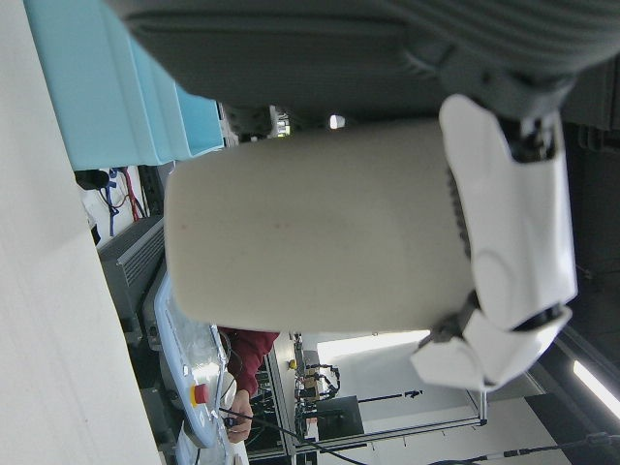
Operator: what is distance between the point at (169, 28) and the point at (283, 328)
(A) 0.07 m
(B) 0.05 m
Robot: (A) 0.07 m
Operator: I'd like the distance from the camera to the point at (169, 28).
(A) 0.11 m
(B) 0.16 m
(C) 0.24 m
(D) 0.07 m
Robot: (D) 0.07 m
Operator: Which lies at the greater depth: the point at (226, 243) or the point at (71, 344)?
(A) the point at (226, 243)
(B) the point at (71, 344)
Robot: (B) the point at (71, 344)
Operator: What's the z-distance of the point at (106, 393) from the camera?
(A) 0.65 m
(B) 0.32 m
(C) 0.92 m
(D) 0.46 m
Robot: (D) 0.46 m
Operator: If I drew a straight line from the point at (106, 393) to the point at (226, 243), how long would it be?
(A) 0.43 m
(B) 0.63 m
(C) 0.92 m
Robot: (A) 0.43 m
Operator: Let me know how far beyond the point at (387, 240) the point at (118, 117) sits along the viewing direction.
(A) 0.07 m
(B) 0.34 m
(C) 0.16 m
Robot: (B) 0.34 m
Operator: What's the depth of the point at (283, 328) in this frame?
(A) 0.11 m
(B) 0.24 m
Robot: (A) 0.11 m
